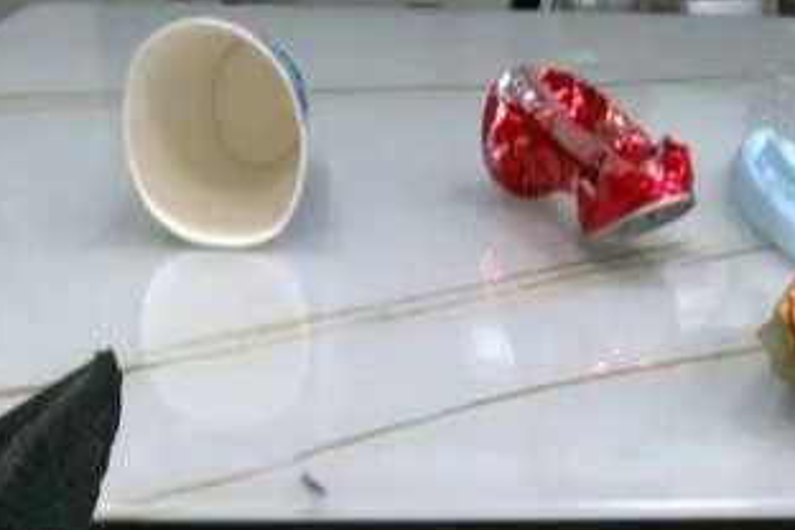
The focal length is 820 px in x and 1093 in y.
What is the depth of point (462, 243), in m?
0.42
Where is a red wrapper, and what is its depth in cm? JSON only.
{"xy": [556, 136], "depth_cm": 42.0}
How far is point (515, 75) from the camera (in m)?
0.45
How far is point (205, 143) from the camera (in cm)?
40.7
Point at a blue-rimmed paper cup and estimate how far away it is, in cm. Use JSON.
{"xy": [217, 103], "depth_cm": 40.1}
